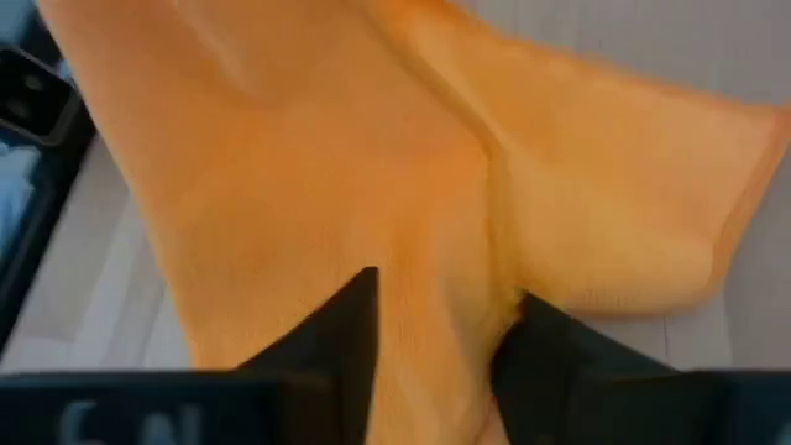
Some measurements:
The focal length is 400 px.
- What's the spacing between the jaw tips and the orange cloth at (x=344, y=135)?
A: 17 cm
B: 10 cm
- B: 10 cm
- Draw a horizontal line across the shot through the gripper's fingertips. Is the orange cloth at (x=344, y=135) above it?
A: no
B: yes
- B: yes
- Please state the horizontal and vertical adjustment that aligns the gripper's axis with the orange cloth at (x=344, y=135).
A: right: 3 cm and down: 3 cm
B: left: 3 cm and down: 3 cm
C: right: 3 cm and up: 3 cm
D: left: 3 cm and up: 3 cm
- D: left: 3 cm and up: 3 cm
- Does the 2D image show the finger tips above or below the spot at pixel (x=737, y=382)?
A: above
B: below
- A: above
